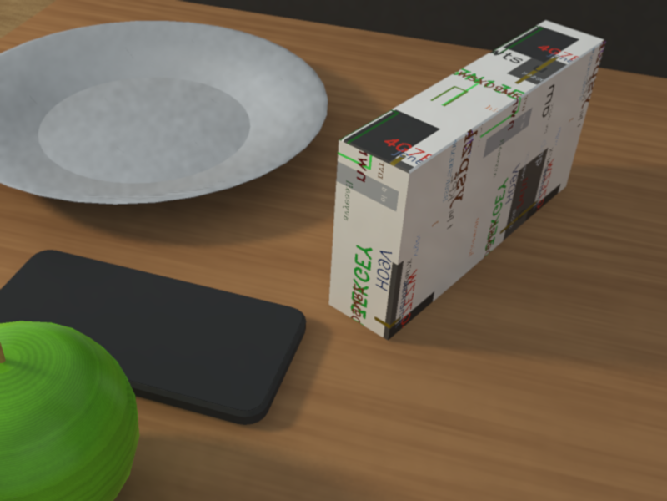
So how far away from us is the box at 455,173 in this picture?
A) 59 centimetres B) 21 centimetres C) 35 centimetres
C)
So how far away from us is the plate at 151,111 in this picture?
A) 24 centimetres B) 245 centimetres C) 114 centimetres D) 53 centimetres
D)
So how far away from us is the spot at 493,495 in this picture?
A) 8 centimetres B) 12 centimetres C) 32 centimetres D) 20 centimetres
C)
So how far away from us is the spot at 321,304 in this picture?
A) 61 centimetres B) 40 centimetres
B)
So how far away from us is the phone at 165,331 in this picture?
A) 17 centimetres B) 80 centimetres C) 175 centimetres D) 37 centimetres
D)
So how far away from us is the spot at 126,116 in this picture?
A) 31 centimetres B) 87 centimetres C) 52 centimetres
C)
nearer the camera? the spot at 58,415 or the spot at 448,63
A) the spot at 58,415 B) the spot at 448,63
A)
